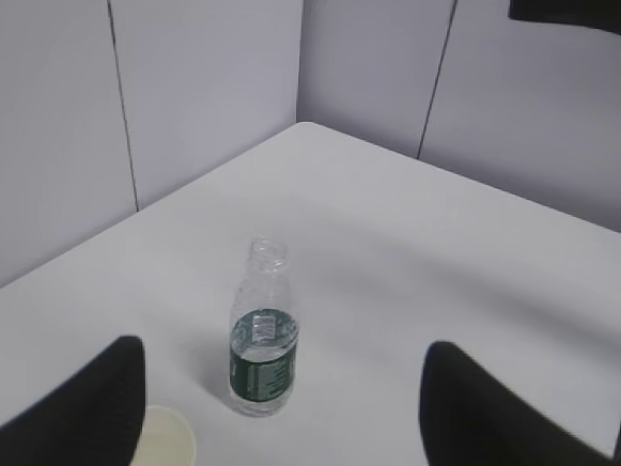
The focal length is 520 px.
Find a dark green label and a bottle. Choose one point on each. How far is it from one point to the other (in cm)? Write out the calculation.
Dark green label: at (255, 381), depth ≈ 44.4 cm
Bottle: at (263, 336), depth ≈ 43.3 cm
Offset in the image plane ≈ 4.1 cm
Depth offset = 44.4 − 43.3 = 1.1 cm
Straight-line distance = √(offset in the image plane² + depth offset²) = √(4.1² + 1.1²) = 4.2 cm
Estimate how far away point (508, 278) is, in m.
0.64
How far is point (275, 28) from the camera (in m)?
0.83
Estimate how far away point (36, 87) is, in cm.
53.8
